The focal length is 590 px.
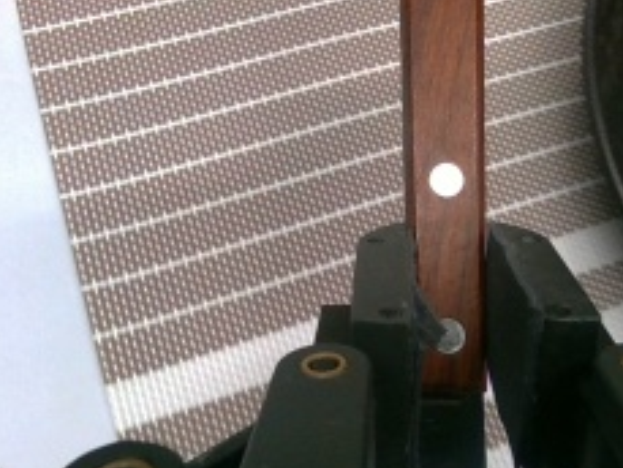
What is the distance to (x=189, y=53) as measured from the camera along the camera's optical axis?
174mm

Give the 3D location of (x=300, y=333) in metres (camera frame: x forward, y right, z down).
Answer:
(0.148, -0.002, 0.025)

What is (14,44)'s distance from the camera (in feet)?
0.581

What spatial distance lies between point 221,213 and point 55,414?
62 mm

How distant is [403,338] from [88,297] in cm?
10.5

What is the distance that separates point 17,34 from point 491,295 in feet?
0.506

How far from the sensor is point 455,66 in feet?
0.312

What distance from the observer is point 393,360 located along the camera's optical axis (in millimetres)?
73

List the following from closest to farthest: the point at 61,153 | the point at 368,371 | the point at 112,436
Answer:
the point at 368,371, the point at 112,436, the point at 61,153

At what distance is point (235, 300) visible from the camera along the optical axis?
15.1 centimetres

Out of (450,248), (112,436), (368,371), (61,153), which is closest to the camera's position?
(368,371)

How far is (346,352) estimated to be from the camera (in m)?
0.073

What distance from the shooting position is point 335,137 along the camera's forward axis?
6.48 inches

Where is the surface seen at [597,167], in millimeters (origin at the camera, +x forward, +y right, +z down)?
(159, 81, -19)

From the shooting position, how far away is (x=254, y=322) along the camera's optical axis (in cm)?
14.9

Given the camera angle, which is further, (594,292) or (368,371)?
(594,292)

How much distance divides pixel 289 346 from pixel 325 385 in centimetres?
8.1

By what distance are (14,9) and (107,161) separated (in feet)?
0.183

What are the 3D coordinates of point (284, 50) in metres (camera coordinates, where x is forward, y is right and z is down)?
(0.174, -0.007, -0.052)

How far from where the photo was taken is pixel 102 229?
159 millimetres

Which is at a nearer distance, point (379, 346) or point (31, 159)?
point (379, 346)

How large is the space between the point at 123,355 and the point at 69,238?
34mm

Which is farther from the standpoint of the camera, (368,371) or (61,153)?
(61,153)
